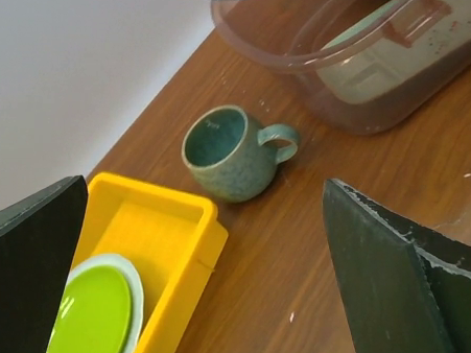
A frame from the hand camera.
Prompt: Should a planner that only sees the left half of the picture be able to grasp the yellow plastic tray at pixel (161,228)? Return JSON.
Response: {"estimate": "yes"}

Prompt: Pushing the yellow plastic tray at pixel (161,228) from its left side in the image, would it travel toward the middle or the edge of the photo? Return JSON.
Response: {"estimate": "the middle"}

